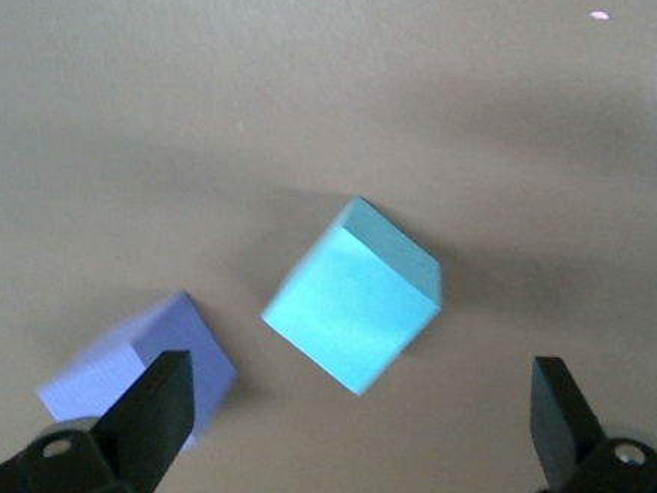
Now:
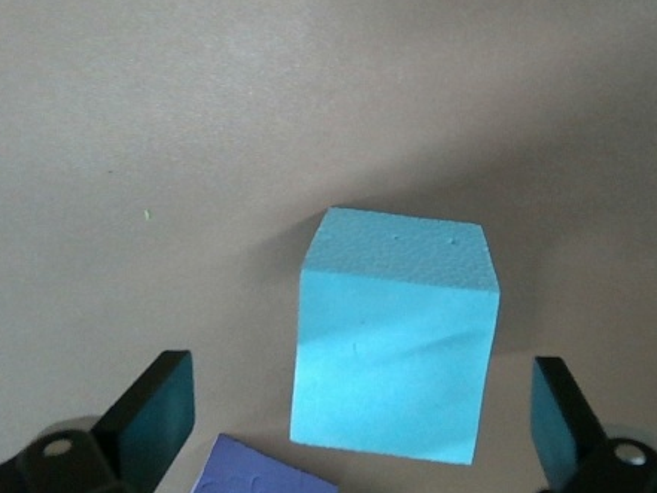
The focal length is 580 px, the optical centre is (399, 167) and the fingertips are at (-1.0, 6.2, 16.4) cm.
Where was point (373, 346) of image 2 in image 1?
[346, 292]
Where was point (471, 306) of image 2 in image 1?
[418, 304]
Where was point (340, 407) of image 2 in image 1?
[304, 316]
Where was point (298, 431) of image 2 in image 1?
[270, 315]
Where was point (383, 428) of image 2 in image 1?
[321, 344]
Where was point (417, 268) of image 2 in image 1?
[398, 265]
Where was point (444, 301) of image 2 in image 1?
[405, 293]
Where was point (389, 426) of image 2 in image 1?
[325, 346]
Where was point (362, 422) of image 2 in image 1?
[312, 333]
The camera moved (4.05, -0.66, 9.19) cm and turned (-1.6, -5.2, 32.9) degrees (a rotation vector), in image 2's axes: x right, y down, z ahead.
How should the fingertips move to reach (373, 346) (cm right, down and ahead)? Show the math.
Match in image 1: (346, 292)
Lens distortion: small
Without the rotation = (346, 292) rotated by (1.6, 5.2, -32.9) degrees = (468, 270)
Parallax in x = 468 - 373 = 95 px
Pixels from centre = 468 - 399 = 69 px
Depth = (focal length * move right - pixels from centre * move ahead) / parallax = (580 * 4.05 - 69 * 9.19) / 95 = (2349 - 634.11) / 95 = 1714.89 / 95 = 18.1 cm
Right of the camera = (x - centre x) * depth / focal length = (373 - 399) * 18.1 / 580 = -0.8 cm
Down from the camera = (y - centre y) * depth / focal length = (346 - 167) * 18.1 / 580 = 5.6 cm
From the fingertips = (right, down, depth) - fingertips = (-0.8, 5.6, 18.1) - (-1.0, 6.2, 16.4) = (0.2, -0.6, 1.7) cm
Between the fingers? no
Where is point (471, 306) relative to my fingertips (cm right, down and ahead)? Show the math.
Match in image 1: (418, 304)
Lens distortion: small
Without the rotation = (418, 304) rotated by (1.6, 5.2, -32.9) degrees = (536, 242)
Parallax in x = 536 - 471 = 65 px
Pixels from centre = 536 - 399 = 137 px
Depth = (focal length * move right - pixels from centre * move ahead) / parallax = (580 * 4.05 - 137 * 9.19) / 65 = (2349 - 1259.03) / 65 = 1089.97 / 65 = 16.8 cm
Right of the camera = (x - centre x) * depth / focal length = (471 - 399) * 16.8 / 580 = 2.1 cm
Down from the camera = (y - centre y) * depth / focal length = (306 - 167) * 16.8 / 580 = 4.0 cm
From the fingertips = (right, down, depth) - fingertips = (2.1, 4.0, 16.8) - (-1.0, 6.2, 16.4) = (3.1, -2.2, 0.4) cm
Between the fingers? no
